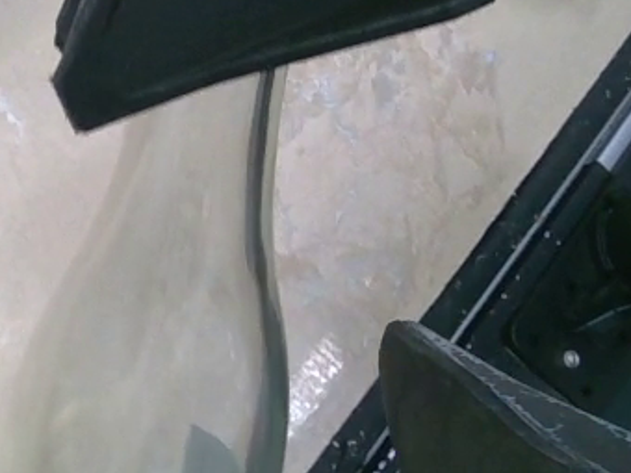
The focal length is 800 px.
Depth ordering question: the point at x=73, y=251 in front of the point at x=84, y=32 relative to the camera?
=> no
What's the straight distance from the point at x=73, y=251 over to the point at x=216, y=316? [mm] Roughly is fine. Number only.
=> 79
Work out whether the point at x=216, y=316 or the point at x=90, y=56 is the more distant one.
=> point at x=216, y=316
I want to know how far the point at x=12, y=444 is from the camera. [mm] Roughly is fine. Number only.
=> 355
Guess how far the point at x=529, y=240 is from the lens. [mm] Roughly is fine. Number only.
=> 482
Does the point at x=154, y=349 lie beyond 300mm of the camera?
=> yes
